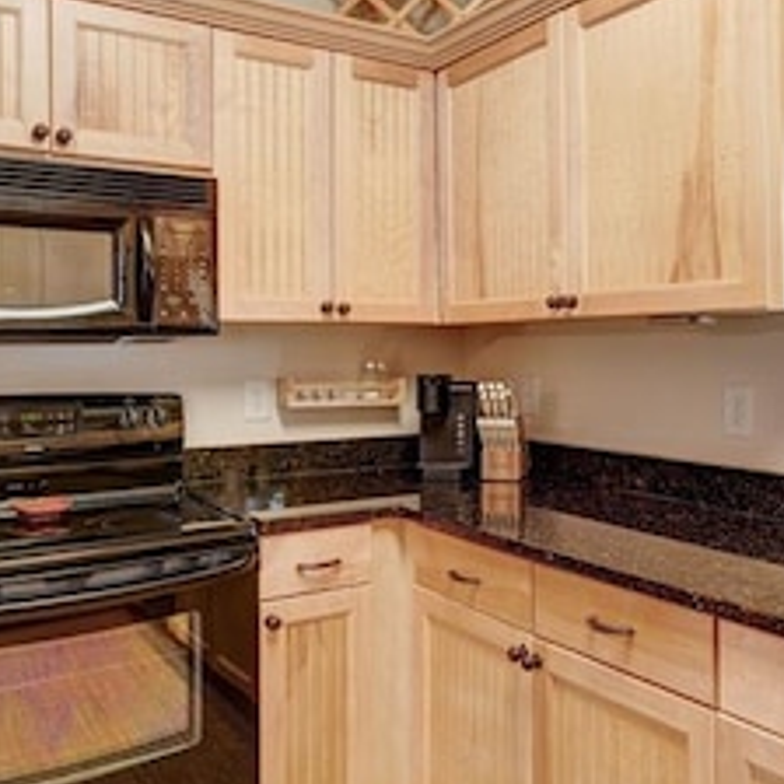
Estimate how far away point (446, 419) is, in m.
2.725
